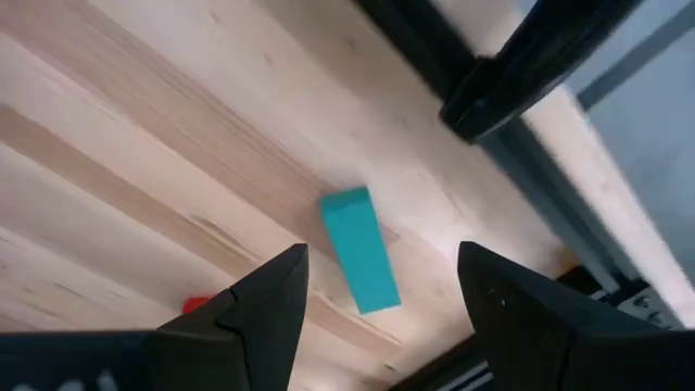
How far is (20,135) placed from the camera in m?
0.144

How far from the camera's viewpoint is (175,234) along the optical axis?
17.6 cm

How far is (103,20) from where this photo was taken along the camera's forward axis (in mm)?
127

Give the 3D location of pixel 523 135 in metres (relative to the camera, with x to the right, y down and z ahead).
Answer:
(0.070, -0.025, 0.143)

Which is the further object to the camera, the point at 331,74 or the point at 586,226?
the point at 586,226

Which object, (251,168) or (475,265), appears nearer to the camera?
(475,265)

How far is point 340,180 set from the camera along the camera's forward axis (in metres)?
0.169

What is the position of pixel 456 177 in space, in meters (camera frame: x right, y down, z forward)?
(0.051, -0.009, 0.174)

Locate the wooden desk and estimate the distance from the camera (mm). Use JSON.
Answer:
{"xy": [131, 175], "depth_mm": 158}

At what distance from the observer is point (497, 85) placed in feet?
0.401

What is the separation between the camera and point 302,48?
13.8 cm

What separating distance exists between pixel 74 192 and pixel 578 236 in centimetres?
24.2

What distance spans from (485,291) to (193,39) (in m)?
0.133

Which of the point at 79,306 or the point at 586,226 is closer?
the point at 586,226

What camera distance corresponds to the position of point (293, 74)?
14.3 centimetres

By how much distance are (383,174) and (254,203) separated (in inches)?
2.53

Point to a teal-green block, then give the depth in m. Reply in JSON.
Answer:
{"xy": [358, 264], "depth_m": 0.178}

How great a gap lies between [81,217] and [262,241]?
0.279 feet

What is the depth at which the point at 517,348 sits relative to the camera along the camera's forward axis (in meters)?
0.075
